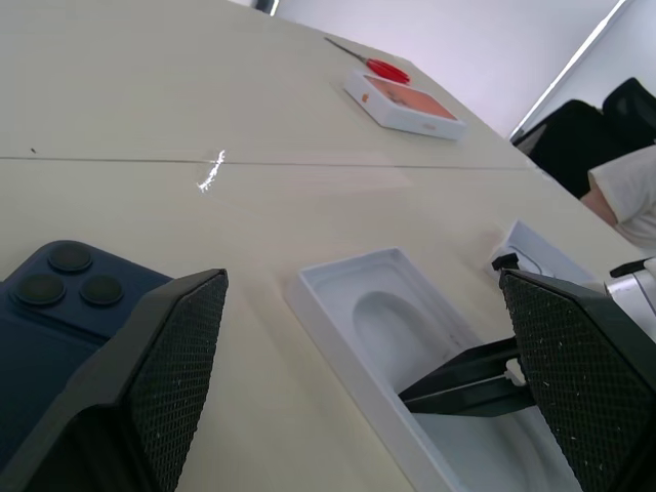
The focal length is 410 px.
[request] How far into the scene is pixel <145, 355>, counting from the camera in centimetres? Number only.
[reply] 6.2
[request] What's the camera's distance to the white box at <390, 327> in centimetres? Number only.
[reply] 24.3
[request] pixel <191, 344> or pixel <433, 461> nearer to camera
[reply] pixel <191, 344>
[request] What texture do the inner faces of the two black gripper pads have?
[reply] A fine grid-like texture
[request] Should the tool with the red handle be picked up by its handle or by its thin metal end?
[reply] Handle
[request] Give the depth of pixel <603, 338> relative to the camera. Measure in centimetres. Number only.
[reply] 6.5
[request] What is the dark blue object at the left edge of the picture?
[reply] A smartphone
